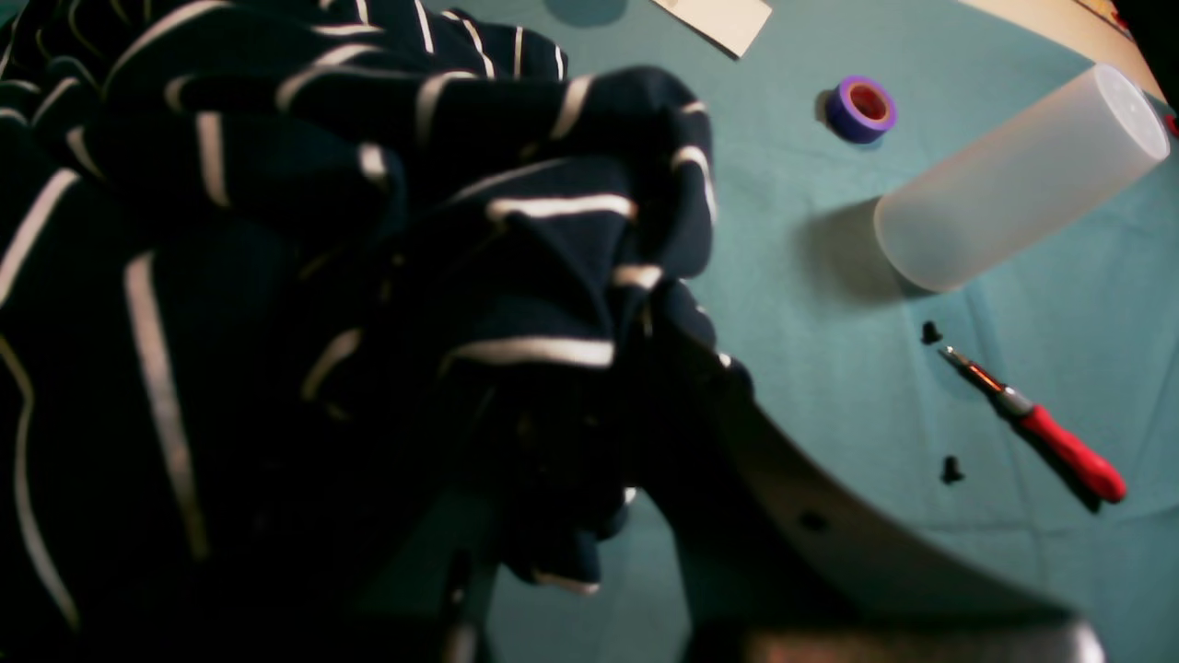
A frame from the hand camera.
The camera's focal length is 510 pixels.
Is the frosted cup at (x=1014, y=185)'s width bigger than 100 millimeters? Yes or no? No
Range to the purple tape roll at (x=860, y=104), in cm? ~38.3 centimeters
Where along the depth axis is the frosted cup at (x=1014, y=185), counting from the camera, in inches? ~10.9 inches
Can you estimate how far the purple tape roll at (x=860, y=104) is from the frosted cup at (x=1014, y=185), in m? ~0.144 meters
